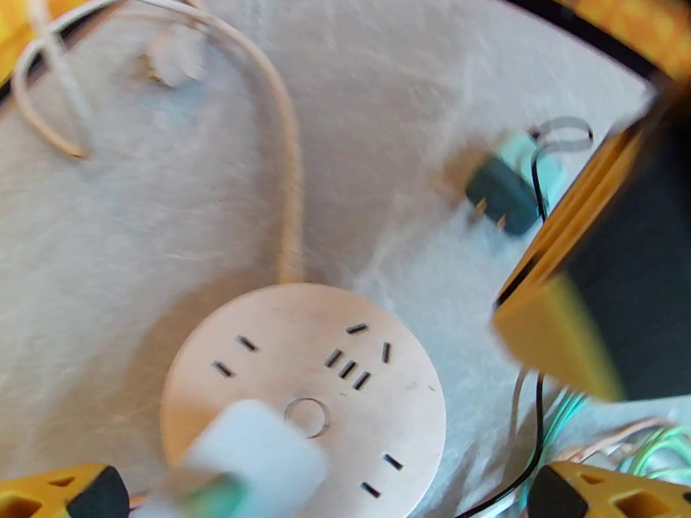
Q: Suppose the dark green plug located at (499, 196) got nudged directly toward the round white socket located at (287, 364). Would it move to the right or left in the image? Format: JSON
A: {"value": "left"}
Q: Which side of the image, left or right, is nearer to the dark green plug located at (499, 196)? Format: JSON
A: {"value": "right"}
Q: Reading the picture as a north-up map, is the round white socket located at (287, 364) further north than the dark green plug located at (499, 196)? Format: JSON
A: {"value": "no"}
